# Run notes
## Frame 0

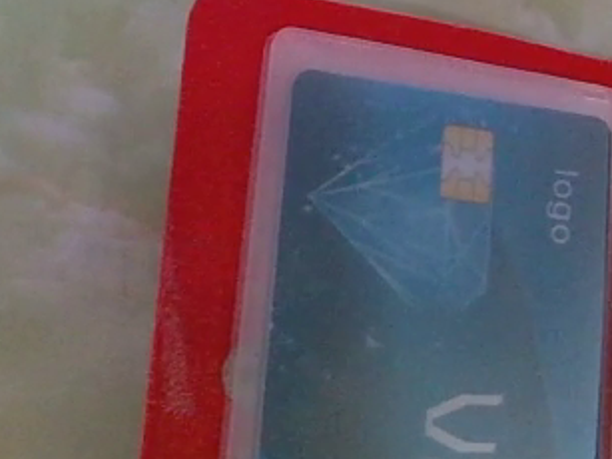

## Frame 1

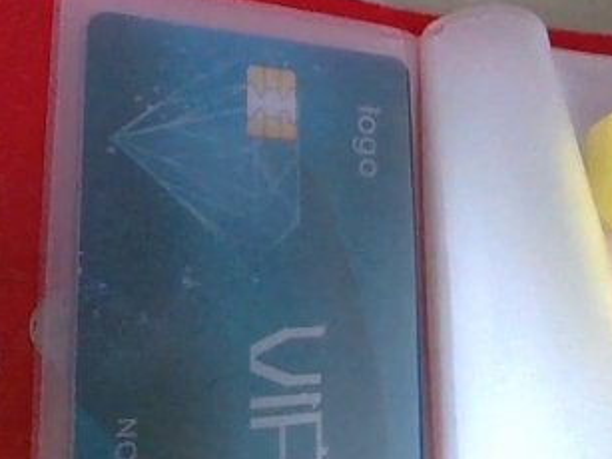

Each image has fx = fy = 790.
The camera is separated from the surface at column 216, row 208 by 4.4 in.
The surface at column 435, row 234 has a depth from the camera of 5.1 in.
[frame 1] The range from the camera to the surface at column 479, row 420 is 4.9 in.
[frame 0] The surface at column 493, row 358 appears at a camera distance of 4.6 in.
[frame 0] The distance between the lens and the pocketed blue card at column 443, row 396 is 4.5 in.
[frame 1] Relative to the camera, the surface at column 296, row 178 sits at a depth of 4.6 in.
